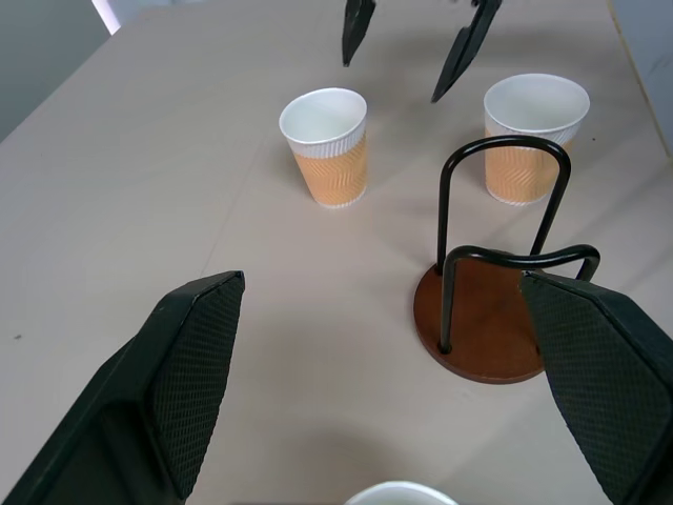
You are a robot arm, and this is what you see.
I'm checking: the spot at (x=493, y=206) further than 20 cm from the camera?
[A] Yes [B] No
A
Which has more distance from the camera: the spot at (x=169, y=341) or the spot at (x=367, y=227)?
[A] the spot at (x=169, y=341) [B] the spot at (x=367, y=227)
B
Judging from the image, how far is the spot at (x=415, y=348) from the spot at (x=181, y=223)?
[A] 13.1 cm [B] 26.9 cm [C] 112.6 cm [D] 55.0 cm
B
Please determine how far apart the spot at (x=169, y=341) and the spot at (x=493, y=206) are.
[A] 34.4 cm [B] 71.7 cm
A
